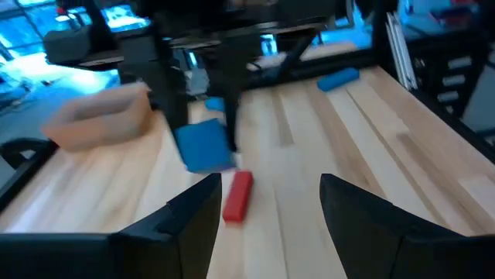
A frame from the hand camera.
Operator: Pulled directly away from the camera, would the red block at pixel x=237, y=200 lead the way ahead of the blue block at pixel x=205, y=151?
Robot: yes
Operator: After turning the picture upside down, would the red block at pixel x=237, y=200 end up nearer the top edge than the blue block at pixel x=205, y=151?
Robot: yes
